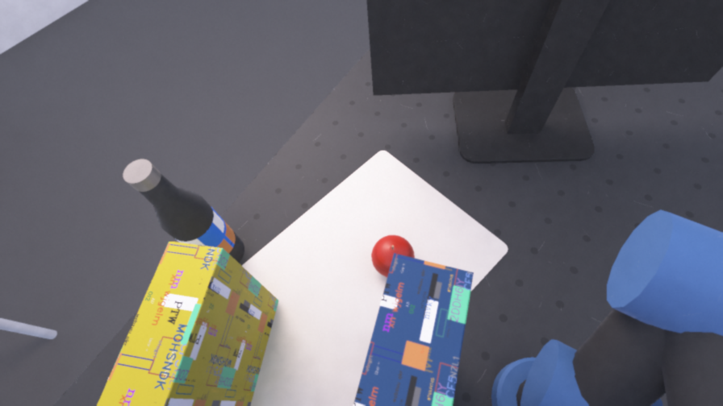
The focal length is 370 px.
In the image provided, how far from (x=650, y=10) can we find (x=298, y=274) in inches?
22.95

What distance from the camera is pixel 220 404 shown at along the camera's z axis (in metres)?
0.397

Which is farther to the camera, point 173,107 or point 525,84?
point 173,107

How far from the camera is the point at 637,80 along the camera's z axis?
567mm

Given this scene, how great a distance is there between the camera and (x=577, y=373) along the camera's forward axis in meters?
0.307

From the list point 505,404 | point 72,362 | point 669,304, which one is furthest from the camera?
point 72,362

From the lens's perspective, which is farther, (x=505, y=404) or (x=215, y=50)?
(x=215, y=50)

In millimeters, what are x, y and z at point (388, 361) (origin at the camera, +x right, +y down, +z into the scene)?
(16, 96, 227)

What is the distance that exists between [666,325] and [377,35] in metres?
0.444

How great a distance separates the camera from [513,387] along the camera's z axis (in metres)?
0.436

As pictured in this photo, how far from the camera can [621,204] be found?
1.885 feet

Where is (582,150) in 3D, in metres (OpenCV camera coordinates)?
(0.366, -0.087, 0.615)

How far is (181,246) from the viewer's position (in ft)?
1.213

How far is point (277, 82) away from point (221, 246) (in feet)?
4.503

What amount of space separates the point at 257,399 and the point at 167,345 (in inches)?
8.20

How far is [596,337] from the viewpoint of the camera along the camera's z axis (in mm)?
296

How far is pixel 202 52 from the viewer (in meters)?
1.873
